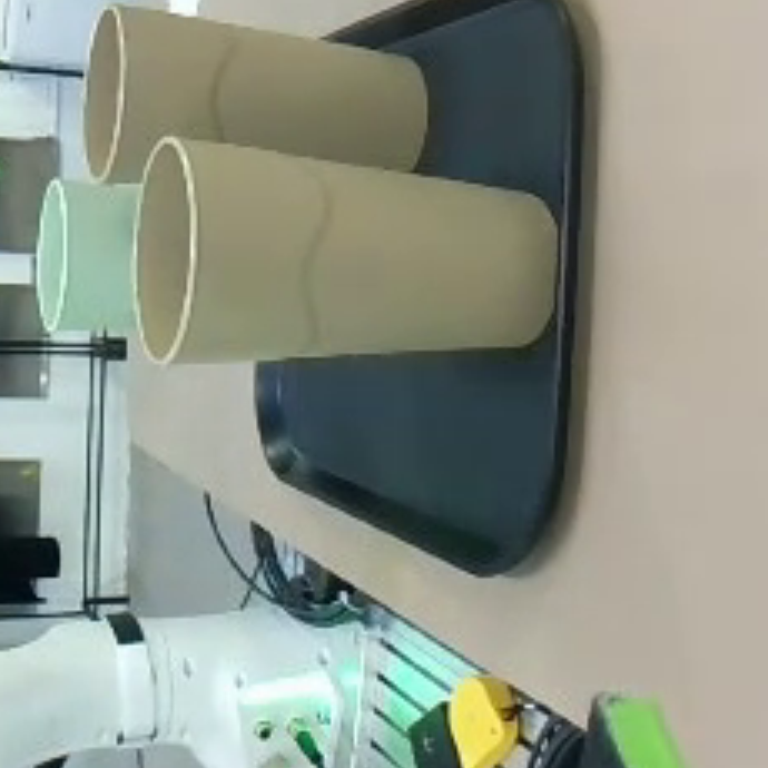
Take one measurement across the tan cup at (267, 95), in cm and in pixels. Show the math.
True size ≈ 17.0 cm
Edge pixels: (85, 95), (425, 95)
Size in pixels = 425 - 85 = 340 px
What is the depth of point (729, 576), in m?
0.38
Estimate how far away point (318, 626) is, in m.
1.01
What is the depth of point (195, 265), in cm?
41.6
